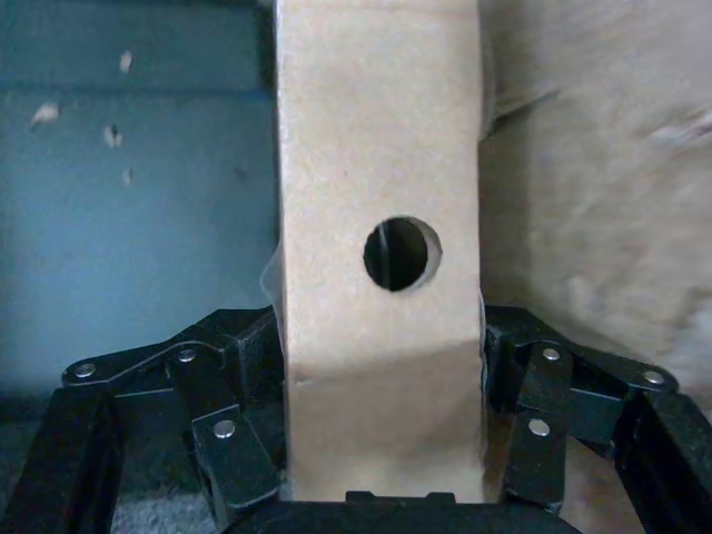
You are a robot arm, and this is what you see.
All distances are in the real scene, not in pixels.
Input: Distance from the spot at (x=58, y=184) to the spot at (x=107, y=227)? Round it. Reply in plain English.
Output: 0.03 metres or so.
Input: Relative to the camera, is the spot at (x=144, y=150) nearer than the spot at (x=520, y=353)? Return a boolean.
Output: false
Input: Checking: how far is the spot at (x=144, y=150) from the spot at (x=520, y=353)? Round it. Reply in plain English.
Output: The distance is about 0.22 metres.
